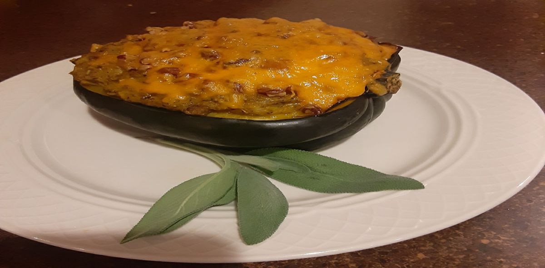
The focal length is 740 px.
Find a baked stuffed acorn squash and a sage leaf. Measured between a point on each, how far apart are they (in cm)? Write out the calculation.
Baked stuffed acorn squash: at (242, 81), depth ≈ 31.4 cm
Sage leaf: at (332, 174), depth ≈ 30.6 cm
Gap across the image ≈ 5.4 cm
Depth gap = 31.4 - 30.6 = 0.8 cm
Straight-line distance = √(gap across the image² + depth gap²) = √(5.4² + 0.8²) = 5.5 cm
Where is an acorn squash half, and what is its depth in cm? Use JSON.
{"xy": [245, 129], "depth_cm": 31.6}
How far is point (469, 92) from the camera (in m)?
0.379
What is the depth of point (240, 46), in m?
0.331
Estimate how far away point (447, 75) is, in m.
0.403
